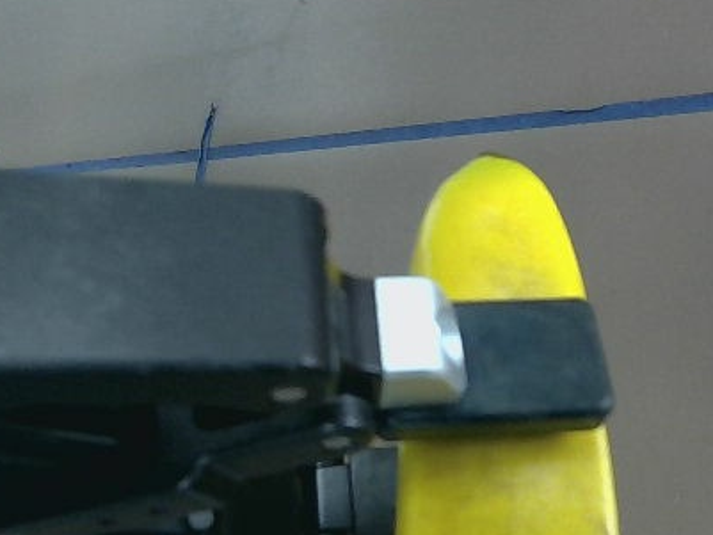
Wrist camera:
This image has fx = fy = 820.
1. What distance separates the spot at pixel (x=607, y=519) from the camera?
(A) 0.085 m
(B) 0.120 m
B
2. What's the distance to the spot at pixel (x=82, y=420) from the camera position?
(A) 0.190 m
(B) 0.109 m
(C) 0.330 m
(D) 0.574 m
B
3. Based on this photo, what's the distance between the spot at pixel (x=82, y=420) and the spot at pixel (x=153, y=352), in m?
0.023 m
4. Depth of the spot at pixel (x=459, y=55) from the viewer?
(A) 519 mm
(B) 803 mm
A
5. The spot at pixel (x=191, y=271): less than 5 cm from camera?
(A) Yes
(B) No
B
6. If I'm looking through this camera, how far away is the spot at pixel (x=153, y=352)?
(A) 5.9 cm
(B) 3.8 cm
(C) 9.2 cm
C
